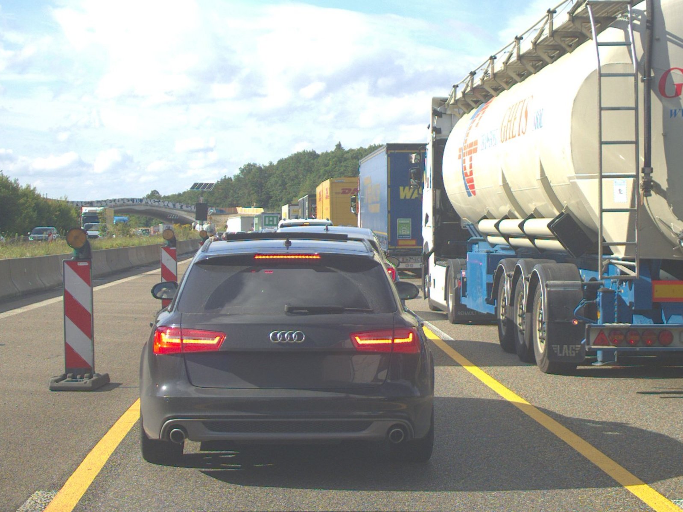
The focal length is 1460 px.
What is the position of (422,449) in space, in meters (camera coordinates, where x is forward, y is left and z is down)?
(9.06, -0.50, 1.19)

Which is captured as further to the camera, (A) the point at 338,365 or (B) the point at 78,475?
(B) the point at 78,475

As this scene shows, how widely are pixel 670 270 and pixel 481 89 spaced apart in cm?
905

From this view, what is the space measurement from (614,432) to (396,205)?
31.8 m

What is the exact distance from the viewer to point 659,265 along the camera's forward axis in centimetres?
1335

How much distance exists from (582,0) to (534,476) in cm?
622

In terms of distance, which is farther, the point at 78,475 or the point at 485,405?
the point at 485,405

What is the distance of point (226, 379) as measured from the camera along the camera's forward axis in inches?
332

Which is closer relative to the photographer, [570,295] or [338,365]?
[338,365]

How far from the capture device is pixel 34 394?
1332 cm

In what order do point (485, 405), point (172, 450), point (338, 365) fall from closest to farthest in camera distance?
point (338, 365) → point (172, 450) → point (485, 405)

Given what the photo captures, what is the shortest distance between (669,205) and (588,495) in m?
5.22

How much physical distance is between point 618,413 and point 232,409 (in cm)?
496

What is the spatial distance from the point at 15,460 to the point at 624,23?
726 centimetres

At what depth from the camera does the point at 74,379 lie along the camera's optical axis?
13.7m

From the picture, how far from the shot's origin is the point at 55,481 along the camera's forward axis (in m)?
8.74

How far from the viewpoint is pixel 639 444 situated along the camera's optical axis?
34.4 ft

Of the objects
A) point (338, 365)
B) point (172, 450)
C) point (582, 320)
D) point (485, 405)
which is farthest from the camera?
point (582, 320)

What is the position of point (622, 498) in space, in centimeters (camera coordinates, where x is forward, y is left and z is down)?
(839, -161, 138)

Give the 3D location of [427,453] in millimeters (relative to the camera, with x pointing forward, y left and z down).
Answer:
(9115, -534, 1224)

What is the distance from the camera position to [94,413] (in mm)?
12081

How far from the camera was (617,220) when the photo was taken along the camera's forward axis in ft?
42.2

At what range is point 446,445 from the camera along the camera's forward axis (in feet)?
34.7
